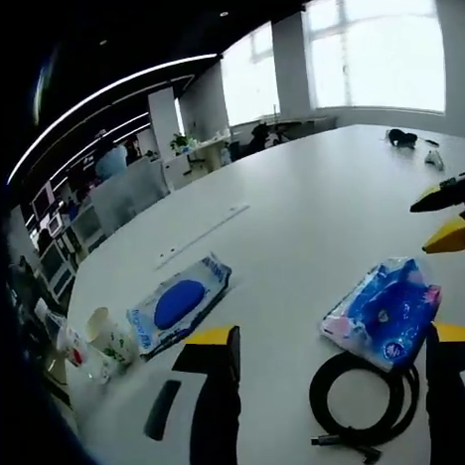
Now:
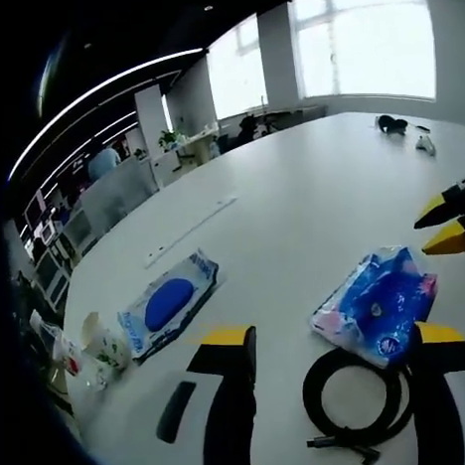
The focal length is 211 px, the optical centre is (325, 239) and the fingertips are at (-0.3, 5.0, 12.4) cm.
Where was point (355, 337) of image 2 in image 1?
[363, 340]
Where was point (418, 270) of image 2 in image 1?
[424, 281]
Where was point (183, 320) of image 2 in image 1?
[193, 320]
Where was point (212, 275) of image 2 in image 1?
[224, 279]
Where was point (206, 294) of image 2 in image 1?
[217, 296]
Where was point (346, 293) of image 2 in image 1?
[354, 300]
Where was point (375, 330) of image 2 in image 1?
[381, 335]
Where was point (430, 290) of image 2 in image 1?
[434, 300]
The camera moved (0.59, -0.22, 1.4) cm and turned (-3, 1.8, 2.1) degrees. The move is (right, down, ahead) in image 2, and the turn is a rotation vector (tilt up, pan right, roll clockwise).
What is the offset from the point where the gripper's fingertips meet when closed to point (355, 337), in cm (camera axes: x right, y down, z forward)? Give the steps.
Same point in image 1: (363, 340)
Lens distortion: too large to triangulate
Depth ~ 17.3 cm
Right of the camera ~ 2.6 cm
Down from the camera ~ 8.8 cm
From the fingertips = (right, down, depth) - fingertips = (2.6, 8.8, 17.3) - (-0.3, 5.0, 12.4) = (2.9, 3.8, 4.9) cm
Would the fingertips close on that exact spot? no
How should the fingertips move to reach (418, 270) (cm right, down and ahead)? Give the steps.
Same point in image 1: (424, 281)
Lens distortion: too large to triangulate
Depth ~ 24.5 cm
Right of the camera ~ 11.7 cm
Down from the camera ~ 4.0 cm
From the fingertips = (right, down, depth) - fingertips = (11.7, 4.0, 24.5) - (-0.3, 5.0, 12.4) = (12.0, -1.0, 12.1) cm
Would the fingertips close on that exact spot? no
